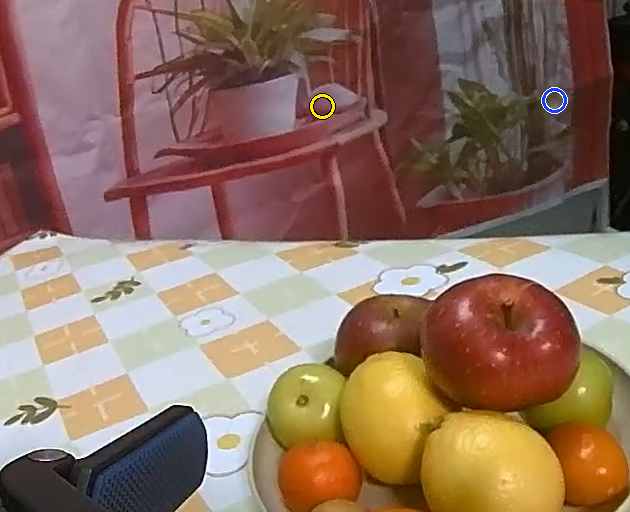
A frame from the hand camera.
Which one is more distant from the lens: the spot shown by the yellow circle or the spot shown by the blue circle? In terms of distance to the camera, between the spot shown by the yellow circle and the spot shown by the blue circle the larger belongs to the spot shown by the blue circle.
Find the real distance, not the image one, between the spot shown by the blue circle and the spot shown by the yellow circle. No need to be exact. From the spot shown by the blue circle to the spot shown by the yellow circle it is 47 centimeters.
